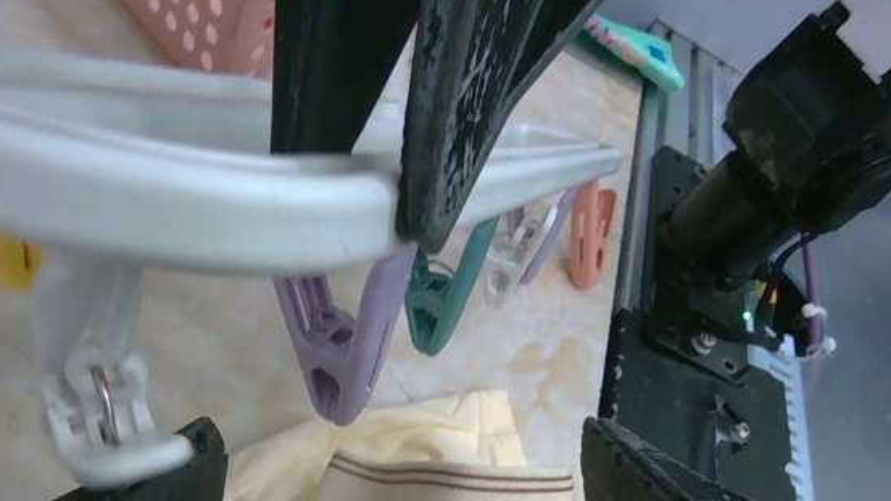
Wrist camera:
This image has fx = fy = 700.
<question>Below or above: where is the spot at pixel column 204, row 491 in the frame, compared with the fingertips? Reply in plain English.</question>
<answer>The spot at pixel column 204, row 491 appears below the fingertips in the frame.</answer>
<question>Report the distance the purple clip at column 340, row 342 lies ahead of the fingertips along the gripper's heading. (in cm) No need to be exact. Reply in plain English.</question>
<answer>Projected onto the approach axis, the distance from the fingertips to the purple clip at column 340, row 342 comes to 3 centimetres.</answer>
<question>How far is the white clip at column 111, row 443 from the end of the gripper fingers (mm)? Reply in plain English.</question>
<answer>The white clip at column 111, row 443 lies roughly 63 millimetres from the fingertips.</answer>
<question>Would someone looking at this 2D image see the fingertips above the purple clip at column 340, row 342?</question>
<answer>No.</answer>
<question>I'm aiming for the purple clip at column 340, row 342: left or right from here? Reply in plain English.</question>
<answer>To reach the purple clip at column 340, row 342, the hand has to go left.</answer>
